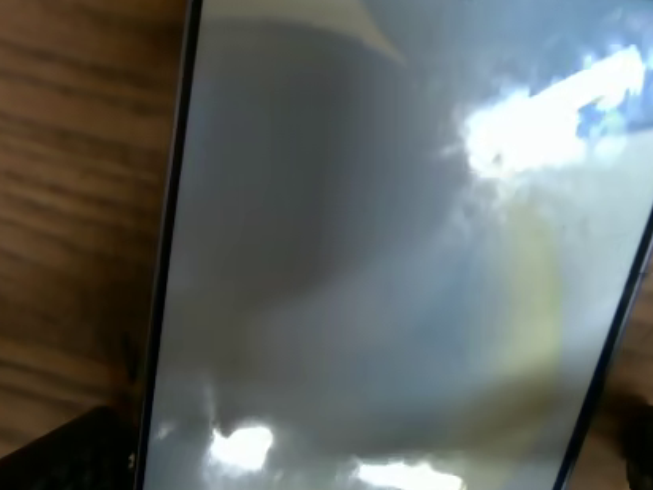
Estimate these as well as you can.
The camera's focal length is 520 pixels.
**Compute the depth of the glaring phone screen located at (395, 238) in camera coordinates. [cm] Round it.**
8

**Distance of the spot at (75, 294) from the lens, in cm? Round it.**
10

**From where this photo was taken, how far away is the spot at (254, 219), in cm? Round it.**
8

